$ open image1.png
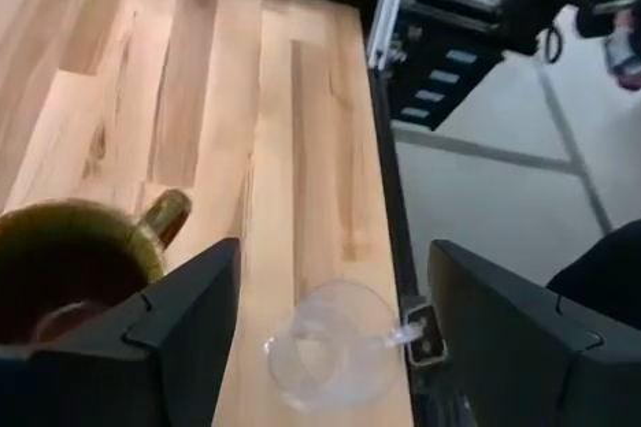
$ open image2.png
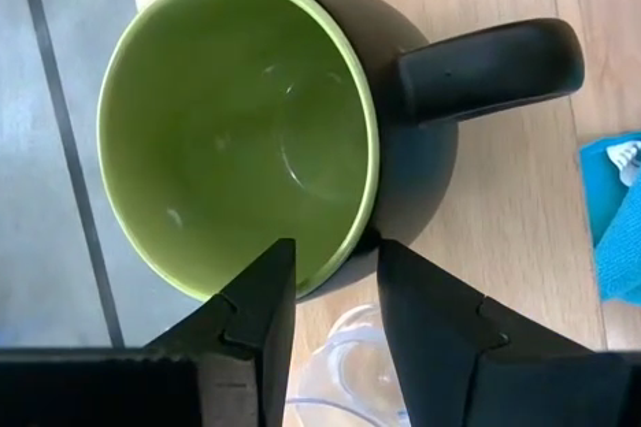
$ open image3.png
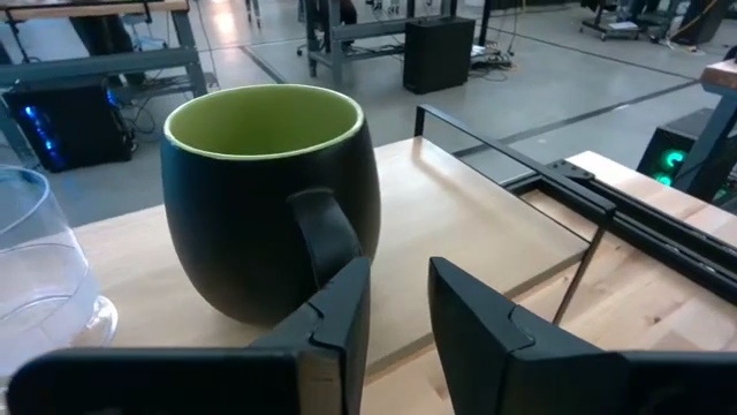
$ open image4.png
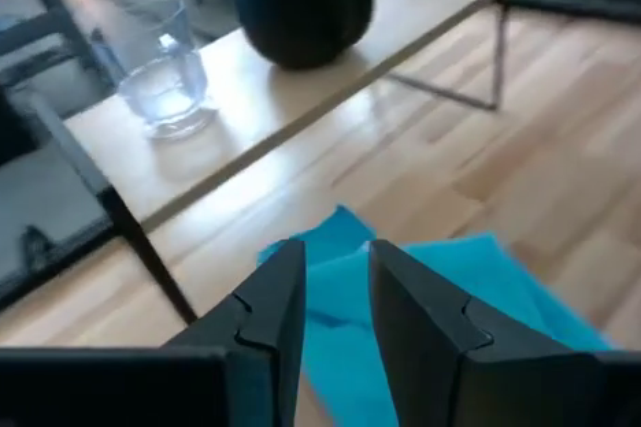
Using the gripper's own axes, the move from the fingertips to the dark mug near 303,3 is 1.1 cm left, 7.0 cm up and 26.1 cm forward.
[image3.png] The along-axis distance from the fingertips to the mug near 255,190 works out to 3.8 cm.
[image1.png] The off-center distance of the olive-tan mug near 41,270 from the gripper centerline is 16.1 cm left.
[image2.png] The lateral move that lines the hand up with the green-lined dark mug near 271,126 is 2.2 cm left.
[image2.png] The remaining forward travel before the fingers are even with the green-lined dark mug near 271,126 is 6.3 cm.
